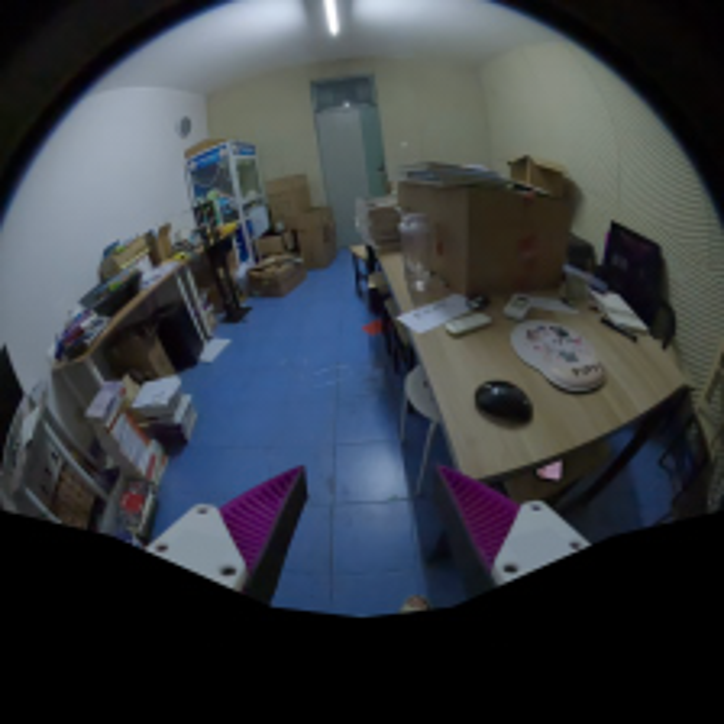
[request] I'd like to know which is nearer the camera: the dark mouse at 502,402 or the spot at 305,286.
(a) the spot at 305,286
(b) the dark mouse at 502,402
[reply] b
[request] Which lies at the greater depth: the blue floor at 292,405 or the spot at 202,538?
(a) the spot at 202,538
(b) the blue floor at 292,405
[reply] b
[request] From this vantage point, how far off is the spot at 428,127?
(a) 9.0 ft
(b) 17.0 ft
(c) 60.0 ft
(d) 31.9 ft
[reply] a
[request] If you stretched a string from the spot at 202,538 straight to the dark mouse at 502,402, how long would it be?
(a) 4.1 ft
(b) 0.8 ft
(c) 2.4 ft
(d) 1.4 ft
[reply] d
